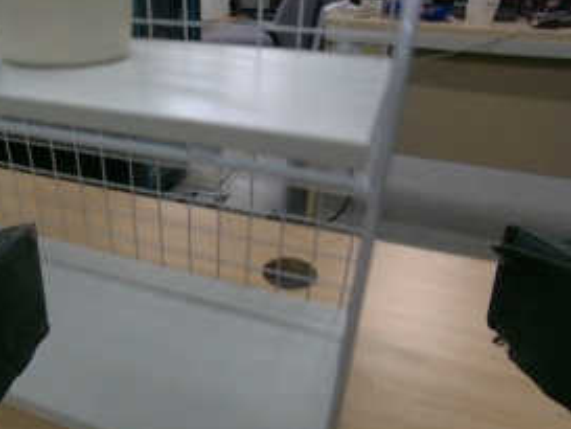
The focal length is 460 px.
### Depth of pixel (436, 294) from the viewer? Answer in a sentence.
Pixel (436, 294) sits about 39.7 cm away.

### distance camera pixel (118, 287)
Tell me briefly.
Roughly 34.2 cm.

### What depth does the camera see pixel (538, 126) at? Answer in a sentence.
Its depth is about 149.4 cm.

